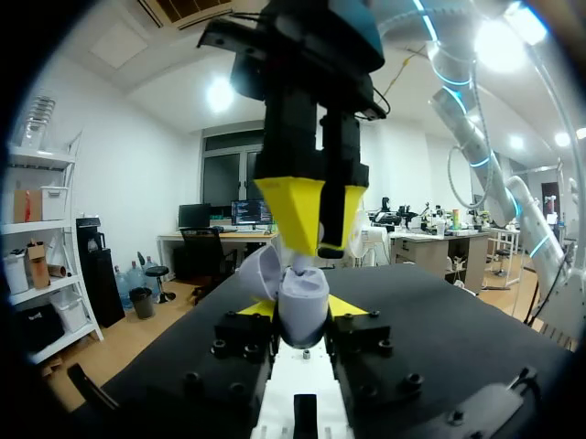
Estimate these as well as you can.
How far would I have to move to get from the surface at (217, 87) to the surface at (234, 170) in a straight line? Give it in m. Digits only. 1.51
Does the surface at (413, 205) lie beyond 6m of the camera? Yes or no? no
If I'm looking through this camera, how far away is the surface at (176, 138)? Give it in m. Digits only. 2.45
Find how much deeper the surface at (171, 219) is than the surface at (217, 87) in this image. Give it in m. Digits only. 0.74
What's the length of the vector from the surface at (413, 205) to the surface at (176, 138)? Give it in m. Digits only. 3.96
As seen in the photo, which lies farther from the camera: the surface at (346, 316) or the surface at (160, 226)? surface at (160, 226)
camera to the surface at (234, 170) distance pls
Give it in m. Digits only. 3.04
